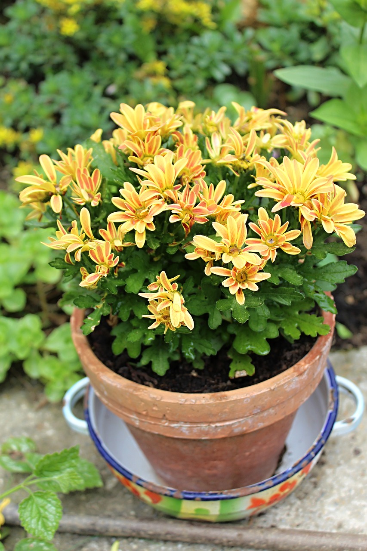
In the real world, how wide is the clump of flowers? Give it in cm. Round it. Reply in plain English. -> The estimated width of the clump of flowers is 24 centimeters.
Distance of the clump of flowers at (198,230) relative to the terracotta flower pot at (208,420)? Give it in cm. Round it. Reply in plain English. -> The estimated distance from the clump of flowers at (198,230) to the terracotta flower pot at (208,420) is 14 centimeters.
What's the depth to the terracotta flower pot at (208,420)? Give it in cm. Round it. Reply in plain English. -> The terracotta flower pot at (208,420) sits 61 centimeters from the camera.
